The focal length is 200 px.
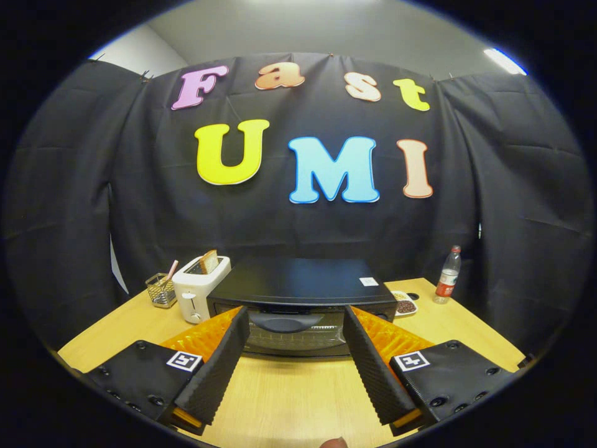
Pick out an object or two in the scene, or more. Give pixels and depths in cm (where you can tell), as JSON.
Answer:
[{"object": "small dish", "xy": [406, 305], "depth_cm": 51.8}, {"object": "small wire basket", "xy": [162, 290]}, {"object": "clear bottle", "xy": [448, 275]}, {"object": "white pop-up toaster", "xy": [199, 292], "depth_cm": 41.4}]

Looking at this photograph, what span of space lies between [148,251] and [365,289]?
3.318 ft

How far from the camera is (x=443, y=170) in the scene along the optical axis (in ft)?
2.73

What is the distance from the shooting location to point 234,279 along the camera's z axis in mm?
404

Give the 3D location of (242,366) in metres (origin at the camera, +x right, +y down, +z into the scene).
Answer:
(-0.116, 0.329, 0.303)

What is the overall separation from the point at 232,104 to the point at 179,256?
869 millimetres

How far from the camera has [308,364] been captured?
0.32 m

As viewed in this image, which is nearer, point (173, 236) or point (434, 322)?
point (434, 322)

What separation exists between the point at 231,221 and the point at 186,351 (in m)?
0.80

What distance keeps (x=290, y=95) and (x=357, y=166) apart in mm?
515

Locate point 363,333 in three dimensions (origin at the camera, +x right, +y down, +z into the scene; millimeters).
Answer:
(38, 72, 98)

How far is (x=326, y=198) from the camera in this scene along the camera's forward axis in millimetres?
839

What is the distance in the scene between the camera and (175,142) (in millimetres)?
789

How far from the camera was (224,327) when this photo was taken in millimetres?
107

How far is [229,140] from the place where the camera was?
0.81m

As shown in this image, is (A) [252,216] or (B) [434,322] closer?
(B) [434,322]

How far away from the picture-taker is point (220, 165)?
810 millimetres
